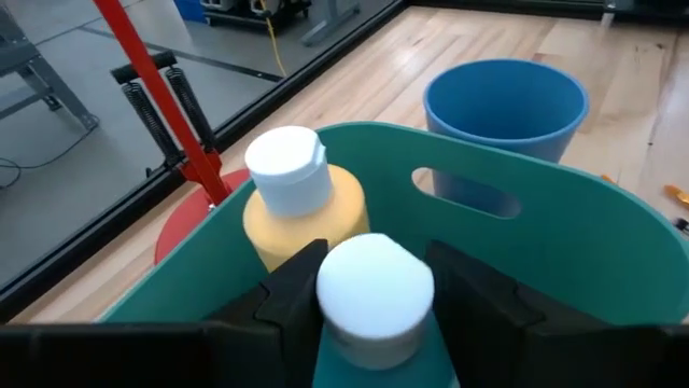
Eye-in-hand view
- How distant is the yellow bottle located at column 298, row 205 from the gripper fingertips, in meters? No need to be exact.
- 0.03m.
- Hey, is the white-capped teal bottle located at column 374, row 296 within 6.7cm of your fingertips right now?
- Yes.
